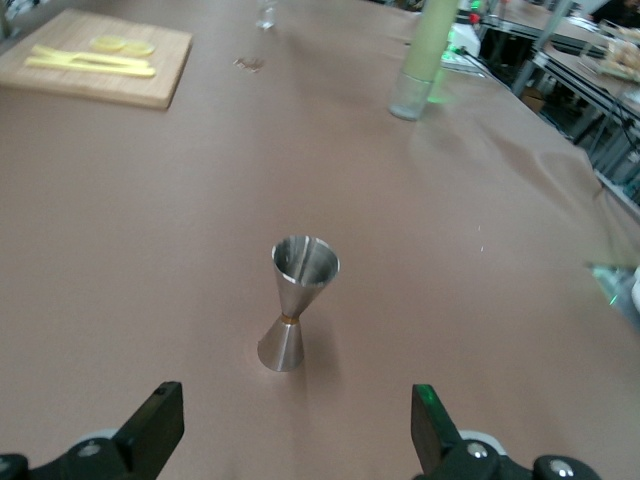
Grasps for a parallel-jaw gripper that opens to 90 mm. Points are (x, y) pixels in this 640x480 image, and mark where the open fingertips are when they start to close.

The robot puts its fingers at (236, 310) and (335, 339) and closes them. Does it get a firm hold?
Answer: No

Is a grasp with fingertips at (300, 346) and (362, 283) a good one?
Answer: No

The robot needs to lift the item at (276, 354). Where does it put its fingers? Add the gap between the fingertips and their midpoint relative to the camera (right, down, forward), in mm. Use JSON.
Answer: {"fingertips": [[252, 272], [342, 298]], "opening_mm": 70, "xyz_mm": [-19, 31, 287]}

